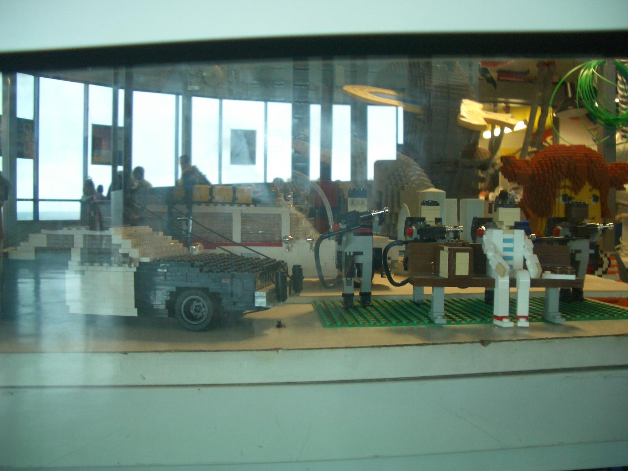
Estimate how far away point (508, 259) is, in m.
0.451
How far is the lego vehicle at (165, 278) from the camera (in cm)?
49.0
